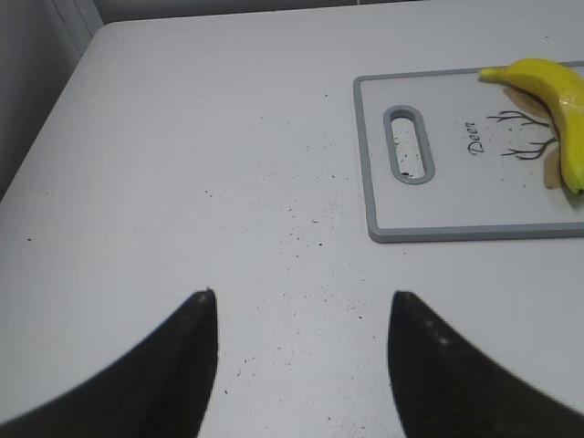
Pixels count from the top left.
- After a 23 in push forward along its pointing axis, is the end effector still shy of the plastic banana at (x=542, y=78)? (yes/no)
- no
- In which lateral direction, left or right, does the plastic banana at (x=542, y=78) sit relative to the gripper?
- right
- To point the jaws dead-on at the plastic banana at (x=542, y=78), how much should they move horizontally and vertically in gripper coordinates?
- right 9.5 in, then up 1.3 in
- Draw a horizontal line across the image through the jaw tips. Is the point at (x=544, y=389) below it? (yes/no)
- yes
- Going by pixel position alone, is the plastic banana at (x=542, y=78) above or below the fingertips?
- above
